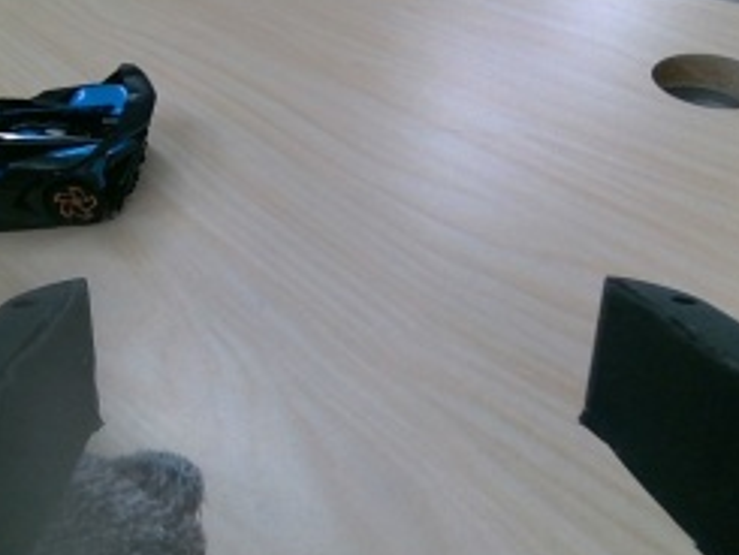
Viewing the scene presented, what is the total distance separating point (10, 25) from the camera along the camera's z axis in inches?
14.89

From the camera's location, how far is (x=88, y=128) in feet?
0.812

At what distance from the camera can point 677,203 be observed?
0.262 metres

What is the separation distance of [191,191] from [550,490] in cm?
17.4

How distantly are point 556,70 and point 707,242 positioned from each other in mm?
124

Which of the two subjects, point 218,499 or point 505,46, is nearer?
point 218,499

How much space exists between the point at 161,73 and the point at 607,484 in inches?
11.05

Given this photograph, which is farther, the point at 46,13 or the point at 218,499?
the point at 46,13

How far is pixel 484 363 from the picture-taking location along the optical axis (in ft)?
0.684

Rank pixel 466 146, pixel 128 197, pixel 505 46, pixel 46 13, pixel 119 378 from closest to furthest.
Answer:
pixel 119 378 < pixel 128 197 < pixel 466 146 < pixel 505 46 < pixel 46 13

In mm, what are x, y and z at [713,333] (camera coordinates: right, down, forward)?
(41, 7, 85)

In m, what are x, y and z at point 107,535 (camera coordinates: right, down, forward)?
(-0.059, 0.058, 0.141)

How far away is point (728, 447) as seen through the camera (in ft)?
0.258

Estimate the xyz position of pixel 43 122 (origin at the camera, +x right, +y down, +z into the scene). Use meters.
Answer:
(-0.130, -0.062, 0.247)

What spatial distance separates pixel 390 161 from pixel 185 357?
0.124m

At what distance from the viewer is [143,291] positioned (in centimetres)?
22.8

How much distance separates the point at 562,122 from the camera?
30.0 cm

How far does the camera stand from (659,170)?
0.276 metres

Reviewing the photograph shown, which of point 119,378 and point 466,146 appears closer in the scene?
point 119,378

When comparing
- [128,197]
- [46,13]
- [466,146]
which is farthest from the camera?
[46,13]

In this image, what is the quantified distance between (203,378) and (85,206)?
0.093 meters

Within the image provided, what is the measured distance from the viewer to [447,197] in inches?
10.40

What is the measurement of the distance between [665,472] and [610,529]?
9.6 cm
